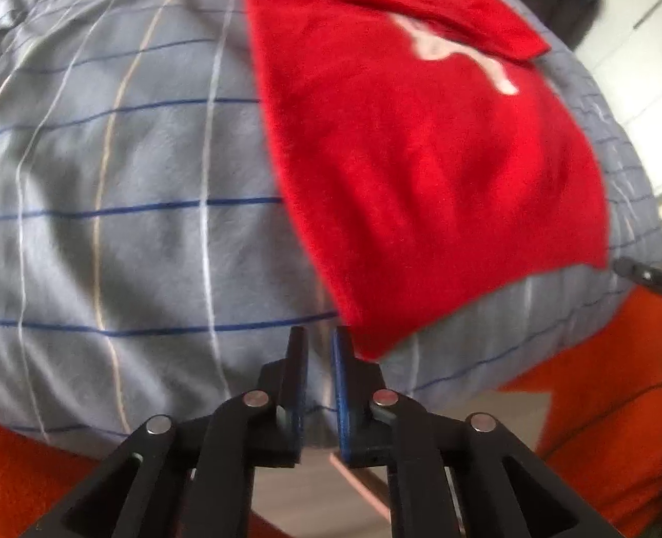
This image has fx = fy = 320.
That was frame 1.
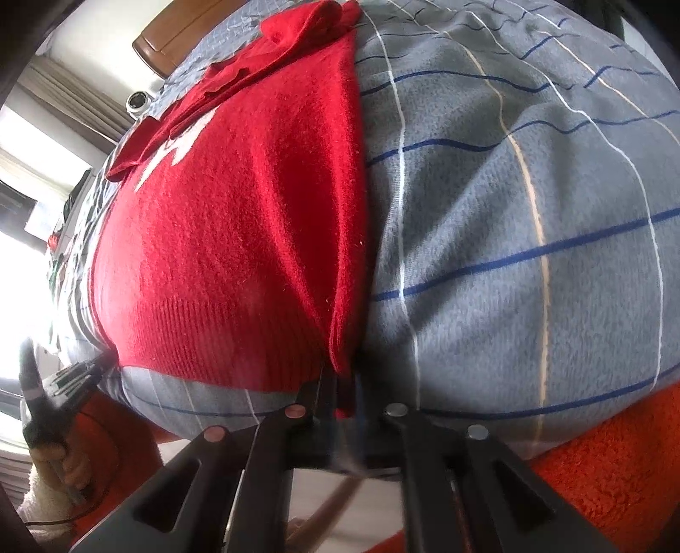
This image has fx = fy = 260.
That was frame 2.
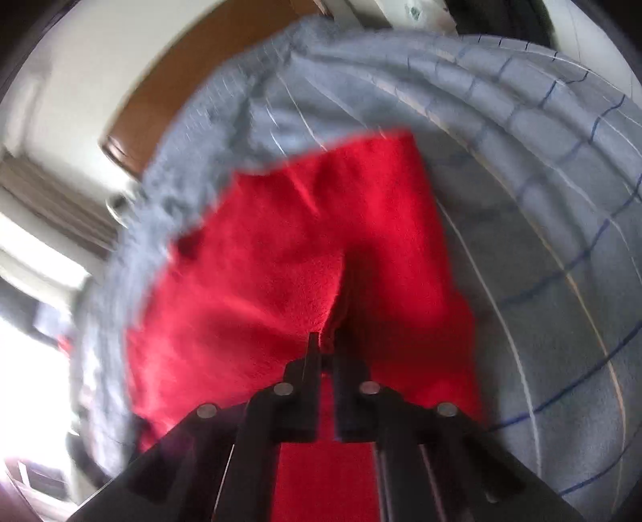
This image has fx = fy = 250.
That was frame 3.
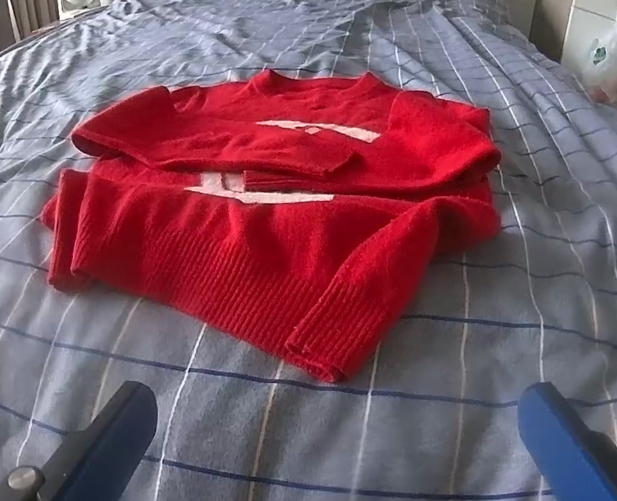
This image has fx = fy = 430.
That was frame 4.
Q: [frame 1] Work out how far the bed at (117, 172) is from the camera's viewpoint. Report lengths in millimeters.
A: 125
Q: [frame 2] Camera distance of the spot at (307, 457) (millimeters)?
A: 62
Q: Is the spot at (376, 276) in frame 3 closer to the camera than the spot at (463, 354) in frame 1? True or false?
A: True.
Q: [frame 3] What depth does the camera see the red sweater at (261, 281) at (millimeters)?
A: 165
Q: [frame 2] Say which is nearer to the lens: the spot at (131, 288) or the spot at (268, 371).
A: spot at (268, 371)
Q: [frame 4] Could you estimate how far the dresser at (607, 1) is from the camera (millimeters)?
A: 1097
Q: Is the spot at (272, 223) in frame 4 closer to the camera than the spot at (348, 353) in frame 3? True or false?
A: False.
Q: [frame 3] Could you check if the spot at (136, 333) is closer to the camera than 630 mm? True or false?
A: True.
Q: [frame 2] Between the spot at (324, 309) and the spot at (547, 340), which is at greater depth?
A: spot at (324, 309)
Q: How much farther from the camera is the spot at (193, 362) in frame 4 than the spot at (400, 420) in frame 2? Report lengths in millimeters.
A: 164
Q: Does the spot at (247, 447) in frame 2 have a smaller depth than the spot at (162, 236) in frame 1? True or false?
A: True.
